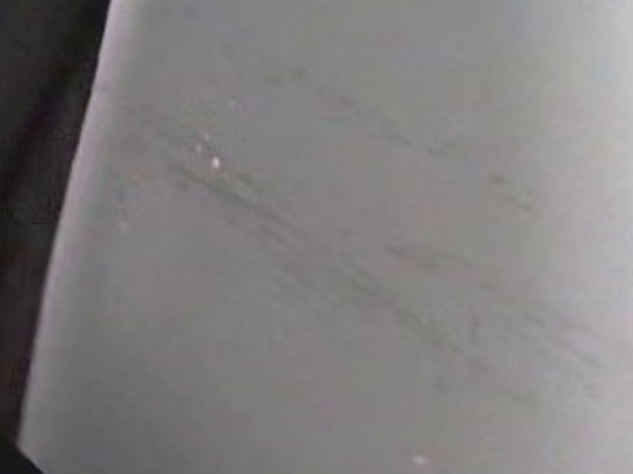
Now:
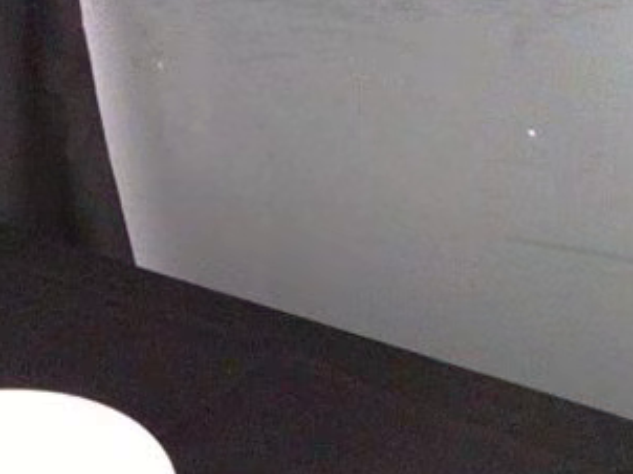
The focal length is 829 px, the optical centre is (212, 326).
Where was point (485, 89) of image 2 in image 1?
[396, 406]
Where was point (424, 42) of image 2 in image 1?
[362, 342]
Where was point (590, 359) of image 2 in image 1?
out of view
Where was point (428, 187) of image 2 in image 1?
[317, 456]
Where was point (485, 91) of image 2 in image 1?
[396, 408]
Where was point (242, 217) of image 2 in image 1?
[142, 391]
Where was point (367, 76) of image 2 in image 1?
[304, 341]
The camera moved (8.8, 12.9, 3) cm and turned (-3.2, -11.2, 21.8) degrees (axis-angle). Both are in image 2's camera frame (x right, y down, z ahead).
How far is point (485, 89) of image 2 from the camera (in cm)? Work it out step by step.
Same point in image 1: (396, 406)
Lens distortion: small
With the camera's turn undone = (396, 406) rotated by (3.2, 11.2, -21.8) degrees = (581, 254)
Parallax in y = 254 - 89 = 165 px
Pixels from centre = 254 - 326 = -72 px
Depth = (focal length × move down - pixels from centre × move ahead) / parallax = (829 × 12.9 - (-72) × 3) / 165 = (10694.1 - (-216)) / 165 = 10910.1 / 165 = 66.1 cm
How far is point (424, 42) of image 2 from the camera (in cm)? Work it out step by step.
Same point in image 1: (362, 342)
Lens distortion: small
With the camera's turn undone = (362, 342) rotated by (3.2, 11.2, -21.8) degrees = (520, 204)
Parallax in y = 204 - 42 = 162 px
Pixels from centre = 204 - 326 = -122 px
Depth = (focal length × move down - pixels from centre × move ahead) / parallax = (829 × 12.9 - (-122) × 3) / 162 = (10694.1 - (-366)) / 162 = 11060.1 / 162 = 68.3 cm
